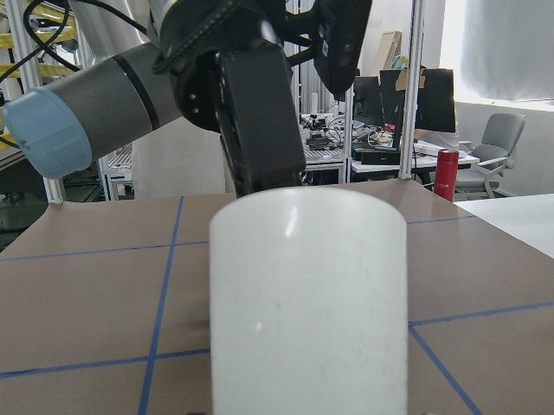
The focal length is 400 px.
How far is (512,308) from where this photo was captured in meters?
0.673

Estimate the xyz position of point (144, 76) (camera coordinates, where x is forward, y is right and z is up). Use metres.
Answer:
(0.376, -0.125, 0.122)

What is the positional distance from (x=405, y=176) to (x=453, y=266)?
0.652 meters

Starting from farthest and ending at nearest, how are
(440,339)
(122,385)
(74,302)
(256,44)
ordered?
(74,302), (440,339), (122,385), (256,44)

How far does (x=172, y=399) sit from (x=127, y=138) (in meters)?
0.334

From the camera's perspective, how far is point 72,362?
0.580 meters

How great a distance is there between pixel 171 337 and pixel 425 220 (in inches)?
28.80

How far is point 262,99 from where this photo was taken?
0.248m

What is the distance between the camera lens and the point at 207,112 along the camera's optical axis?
0.319m

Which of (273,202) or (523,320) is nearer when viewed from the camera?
(273,202)

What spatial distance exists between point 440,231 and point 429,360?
0.494m

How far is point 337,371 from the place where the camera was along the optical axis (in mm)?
163

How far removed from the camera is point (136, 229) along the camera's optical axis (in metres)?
1.064

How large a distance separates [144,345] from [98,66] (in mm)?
420

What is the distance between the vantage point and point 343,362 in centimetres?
16.3

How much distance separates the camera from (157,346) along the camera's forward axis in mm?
609

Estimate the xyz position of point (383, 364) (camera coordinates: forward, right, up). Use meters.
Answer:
(0.170, 0.045, -0.068)

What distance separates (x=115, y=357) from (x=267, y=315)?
1.681 ft

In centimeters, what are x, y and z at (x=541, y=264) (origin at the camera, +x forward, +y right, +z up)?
(81.1, 53.5, -12.0)

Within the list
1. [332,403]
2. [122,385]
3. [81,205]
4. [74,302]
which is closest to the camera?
[332,403]

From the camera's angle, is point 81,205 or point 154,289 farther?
point 81,205

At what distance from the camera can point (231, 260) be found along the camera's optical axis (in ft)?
0.604
